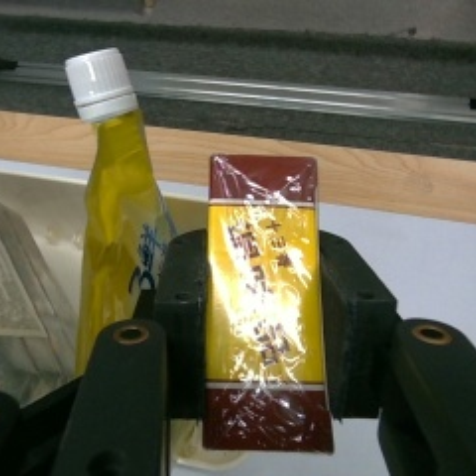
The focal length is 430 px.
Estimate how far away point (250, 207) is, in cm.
9.7
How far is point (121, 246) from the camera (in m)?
0.134
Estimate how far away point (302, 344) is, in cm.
8.8
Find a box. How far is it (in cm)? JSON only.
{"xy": [264, 328], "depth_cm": 8.9}
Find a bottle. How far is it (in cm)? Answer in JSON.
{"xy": [119, 229], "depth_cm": 13.3}
